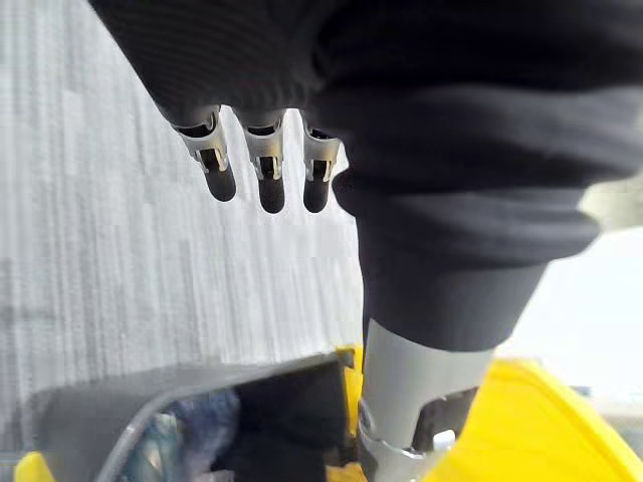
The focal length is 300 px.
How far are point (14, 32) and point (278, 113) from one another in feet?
2.33

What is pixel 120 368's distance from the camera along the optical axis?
52.3 cm

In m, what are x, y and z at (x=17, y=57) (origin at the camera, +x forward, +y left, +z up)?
(0.479, 0.506, 0.313)

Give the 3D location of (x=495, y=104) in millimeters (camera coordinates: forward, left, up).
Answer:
(39, -22, 19)

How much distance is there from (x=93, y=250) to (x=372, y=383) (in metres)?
0.62

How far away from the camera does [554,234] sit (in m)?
0.04

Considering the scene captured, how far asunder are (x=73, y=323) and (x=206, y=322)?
229 mm

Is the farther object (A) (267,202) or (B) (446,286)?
(A) (267,202)

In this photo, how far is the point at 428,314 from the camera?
53 mm

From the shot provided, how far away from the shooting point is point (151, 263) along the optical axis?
59.2 cm

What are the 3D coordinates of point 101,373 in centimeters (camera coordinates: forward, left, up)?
(50.1, 37.5, -20.3)

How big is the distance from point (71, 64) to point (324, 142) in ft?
2.21

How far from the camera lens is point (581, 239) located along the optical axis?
0.04 m

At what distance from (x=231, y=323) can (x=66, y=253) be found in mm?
337

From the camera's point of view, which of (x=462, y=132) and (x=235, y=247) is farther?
(x=235, y=247)

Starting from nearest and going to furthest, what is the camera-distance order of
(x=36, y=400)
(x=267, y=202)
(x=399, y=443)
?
1. (x=399, y=443)
2. (x=267, y=202)
3. (x=36, y=400)

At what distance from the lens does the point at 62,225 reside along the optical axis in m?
0.49

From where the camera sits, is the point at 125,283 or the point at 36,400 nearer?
the point at 36,400

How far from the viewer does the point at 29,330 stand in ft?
1.45

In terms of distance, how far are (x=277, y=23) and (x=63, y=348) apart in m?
0.61

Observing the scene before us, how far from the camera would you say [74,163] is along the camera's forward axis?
0.52 m

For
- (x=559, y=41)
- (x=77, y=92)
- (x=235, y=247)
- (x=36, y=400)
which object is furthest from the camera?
(x=235, y=247)

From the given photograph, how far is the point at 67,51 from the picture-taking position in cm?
53.9
